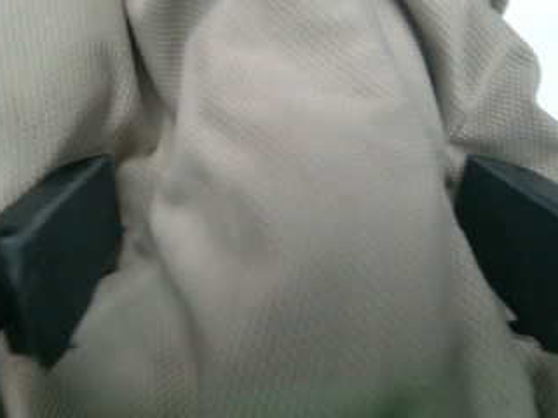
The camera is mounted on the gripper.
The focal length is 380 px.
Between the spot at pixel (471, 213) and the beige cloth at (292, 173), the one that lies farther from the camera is the spot at pixel (471, 213).
